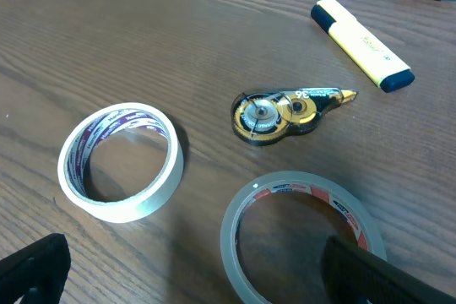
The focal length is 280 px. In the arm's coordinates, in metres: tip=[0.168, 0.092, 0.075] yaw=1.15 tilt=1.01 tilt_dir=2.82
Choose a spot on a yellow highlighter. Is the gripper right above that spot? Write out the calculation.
Yellow highlighter: pixel (385, 67)
Where the gripper would land: (210, 279)
Error right in the image ≈ 0.144 m
Error up in the image ≈ 0.151 m
Image right, in the arm's axes = (cos(yaw), sin(yaw)) = (cos(1.15), sin(1.15)) = (0.408, 0.913)
Image up, in the arm's axes = (-sin(yaw), cos(yaw)) = (-0.913, 0.408)
Move = error right × image right + error up × image up = 0.144 × (0.408, 0.913) + 0.151 × (-0.913, 0.408) = (-0.079, 0.193) m
New position = tip + move = (0.168, 0.092) + (-0.079, 0.193) = (0.089, 0.285) m
Distance to move = √((-0.079)² + 0.193²) = 0.209 m
Lined up (within 0.02 m)? 0.209 ≥ 0.02, so no
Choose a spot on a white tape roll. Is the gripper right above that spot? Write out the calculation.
White tape roll: pixel (129, 115)
Where the gripper would land: (210, 279)
Error right in the image ≈ -0.064 m
Error up in the image ≈ 0.123 m
Image right, in the arm's axes = (cos(yaw), sin(yaw)) = (cos(1.15), sin(1.15)) = (0.408, 0.913)
Image up, in the arm's axes = (-sin(yaw), cos(yaw)) = (-0.913, 0.408)
Move = error right × image right + error up × image up = -0.064 × (0.408, 0.913) + 0.123 × (-0.913, 0.408) = (-0.138, -0.008) m
New position = tip + move = (0.168, 0.092) + (-0.138, -0.008) = (0.030, 0.084) m
Distance to move = √((-0.138)² + (-0.008)²) = 0.138 m
Lined up (within 0.02 m)? 0.138 ≥ 0.02, so no
